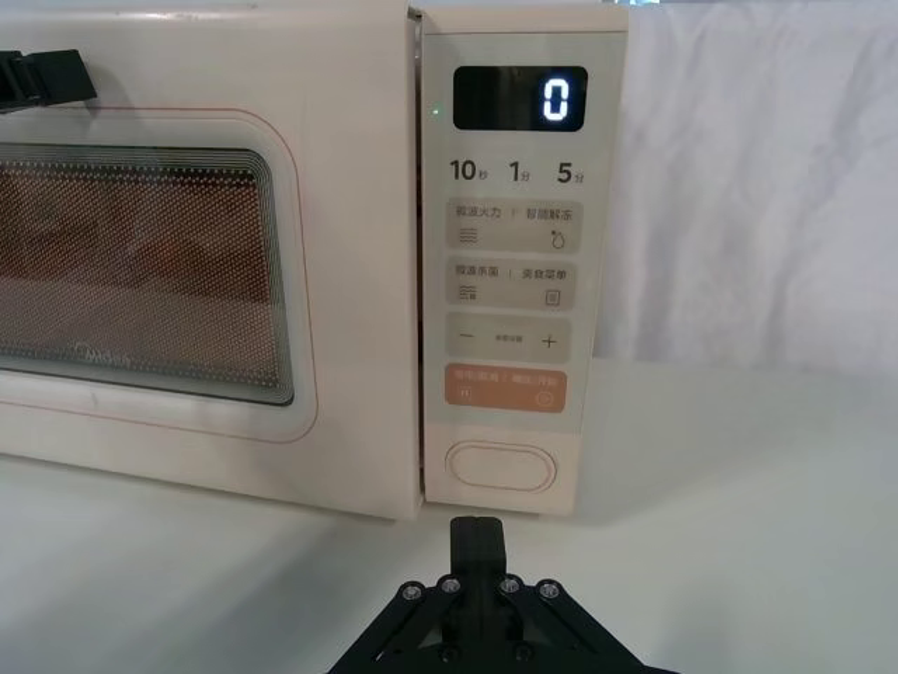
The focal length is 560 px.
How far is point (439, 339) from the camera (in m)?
0.27
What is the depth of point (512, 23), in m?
0.21
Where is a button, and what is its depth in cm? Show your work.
Position in the image: (503, 468)
Edges: (445, 461), (555, 470)
Size in the image = sqrt((555 - 445)**2 + (470 - 461)**2) = 110 px
Actual size ~ 5.8 cm
Depth = focal length * actual size / size in the image = 560 * 5.8 / 110 = 29.5 cm
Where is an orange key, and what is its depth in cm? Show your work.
Position in the image: (508, 386)
Edges: (446, 382), (566, 393)
Size in the image = sqrt((566 - 446)**2 + (393 - 382)**2) = 121 px
Actual size ~ 5.9 cm
Depth = focal length * actual size / size in the image = 560 * 5.9 / 121 = 27.3 cm
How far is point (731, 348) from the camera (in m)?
0.56
